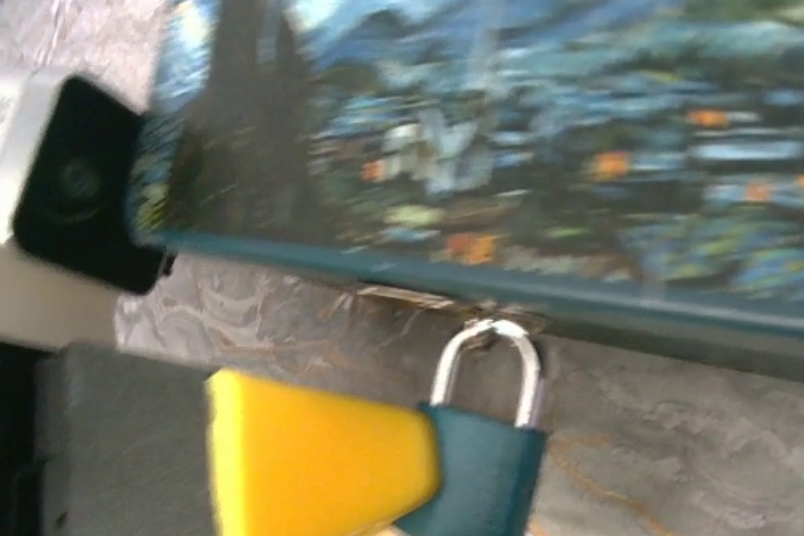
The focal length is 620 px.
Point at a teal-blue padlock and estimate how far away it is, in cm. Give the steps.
Pixel: (475, 519)
Opposite edges: (436, 430), (543, 453)
Size in pixels = sqrt((543 - 436)^2 + (453 - 430)^2) = 109 px
Actual size ≈ 1.9 cm
Distance = focal length * actual size / size in pixels = 620 * 1.9 / 109 = 10.8 cm
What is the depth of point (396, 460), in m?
0.106
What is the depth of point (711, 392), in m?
0.125
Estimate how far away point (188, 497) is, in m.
0.098
